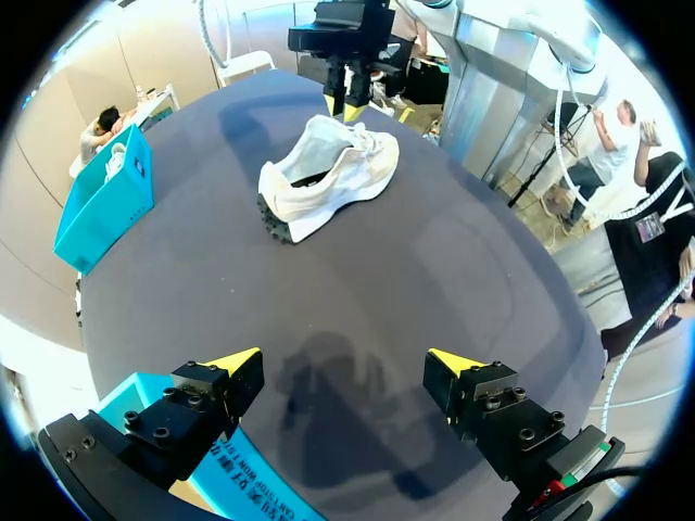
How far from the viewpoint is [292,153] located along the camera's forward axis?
1.013ft

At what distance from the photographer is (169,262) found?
1.067ft

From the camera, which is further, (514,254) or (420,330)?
(514,254)

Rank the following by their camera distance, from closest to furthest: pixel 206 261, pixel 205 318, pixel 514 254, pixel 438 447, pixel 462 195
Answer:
1. pixel 438 447
2. pixel 205 318
3. pixel 206 261
4. pixel 514 254
5. pixel 462 195

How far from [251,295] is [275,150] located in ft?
1.093

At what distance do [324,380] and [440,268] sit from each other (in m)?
0.235

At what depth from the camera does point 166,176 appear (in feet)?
1.398

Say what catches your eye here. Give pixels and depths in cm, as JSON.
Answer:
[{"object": "shoe", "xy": [331, 175], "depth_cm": 29.6}]

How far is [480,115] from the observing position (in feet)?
1.713

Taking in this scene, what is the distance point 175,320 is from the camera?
0.927 feet

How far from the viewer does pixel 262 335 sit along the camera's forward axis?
0.285 metres

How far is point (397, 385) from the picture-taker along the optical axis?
263mm

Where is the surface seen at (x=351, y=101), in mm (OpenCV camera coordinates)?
(8, -211, 240)

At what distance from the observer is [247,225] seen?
36.0cm

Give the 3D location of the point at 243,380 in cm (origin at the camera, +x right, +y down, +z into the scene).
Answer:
(-4.5, 5.0, 8.5)

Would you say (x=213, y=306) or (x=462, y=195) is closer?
(x=213, y=306)

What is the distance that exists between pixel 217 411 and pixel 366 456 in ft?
0.861
